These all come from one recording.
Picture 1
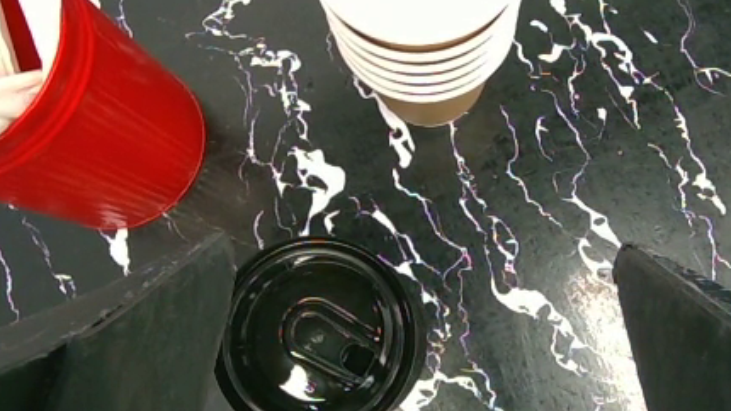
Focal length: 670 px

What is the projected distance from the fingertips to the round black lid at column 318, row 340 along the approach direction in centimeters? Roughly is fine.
6 cm.
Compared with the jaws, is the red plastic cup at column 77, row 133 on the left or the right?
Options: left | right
left
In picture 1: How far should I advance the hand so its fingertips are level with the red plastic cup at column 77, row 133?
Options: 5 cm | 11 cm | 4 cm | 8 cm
11 cm
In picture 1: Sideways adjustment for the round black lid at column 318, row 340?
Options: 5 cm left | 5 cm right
5 cm left
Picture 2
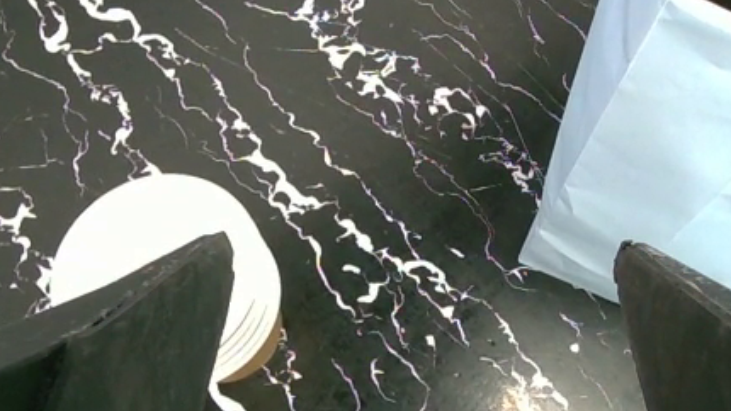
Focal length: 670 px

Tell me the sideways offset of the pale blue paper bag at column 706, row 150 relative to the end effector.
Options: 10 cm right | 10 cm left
10 cm right
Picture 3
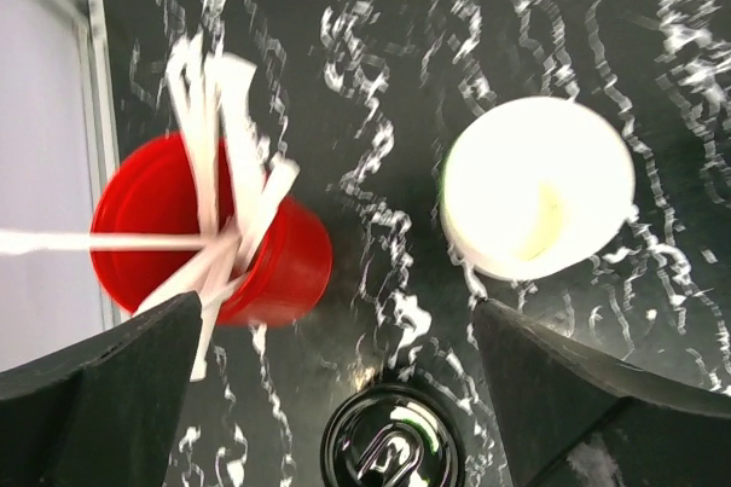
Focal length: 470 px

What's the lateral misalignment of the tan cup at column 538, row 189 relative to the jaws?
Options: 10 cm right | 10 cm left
10 cm right
